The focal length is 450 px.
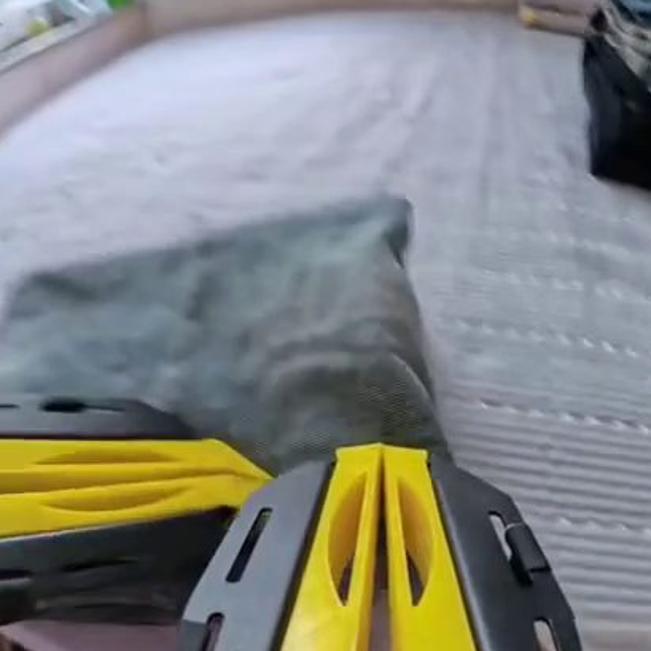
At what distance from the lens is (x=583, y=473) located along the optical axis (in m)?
0.23

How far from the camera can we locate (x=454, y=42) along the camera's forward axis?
1.14m

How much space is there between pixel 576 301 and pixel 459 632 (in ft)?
1.10

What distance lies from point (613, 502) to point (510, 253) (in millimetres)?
241

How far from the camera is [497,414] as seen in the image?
10.36 inches

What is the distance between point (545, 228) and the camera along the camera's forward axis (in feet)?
1.35

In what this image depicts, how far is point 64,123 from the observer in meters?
1.16

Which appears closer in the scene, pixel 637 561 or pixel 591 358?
pixel 637 561

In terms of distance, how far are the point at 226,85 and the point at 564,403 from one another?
3.500 ft

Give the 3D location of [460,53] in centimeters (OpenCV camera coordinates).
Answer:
(30.9, -70.4, 102.3)

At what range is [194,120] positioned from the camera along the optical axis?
84.4 cm

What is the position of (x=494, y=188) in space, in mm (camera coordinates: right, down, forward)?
(182, -160, 479)

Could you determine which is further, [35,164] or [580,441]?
[35,164]

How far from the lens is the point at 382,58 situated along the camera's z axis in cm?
102.8

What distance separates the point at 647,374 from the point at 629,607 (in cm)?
17.0

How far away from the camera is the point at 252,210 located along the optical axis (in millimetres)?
505

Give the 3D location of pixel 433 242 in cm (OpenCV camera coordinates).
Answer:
(9.8, -7.9, 41.0)

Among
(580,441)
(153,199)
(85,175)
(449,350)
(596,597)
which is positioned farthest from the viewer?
(85,175)

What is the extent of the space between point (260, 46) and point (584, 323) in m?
1.47

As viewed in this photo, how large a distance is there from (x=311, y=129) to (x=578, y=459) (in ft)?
2.03

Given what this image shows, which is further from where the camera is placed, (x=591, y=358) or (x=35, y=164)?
(x=35, y=164)

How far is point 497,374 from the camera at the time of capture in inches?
11.26

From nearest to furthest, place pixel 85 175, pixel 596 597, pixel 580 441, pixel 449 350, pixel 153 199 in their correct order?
pixel 596 597
pixel 580 441
pixel 449 350
pixel 153 199
pixel 85 175
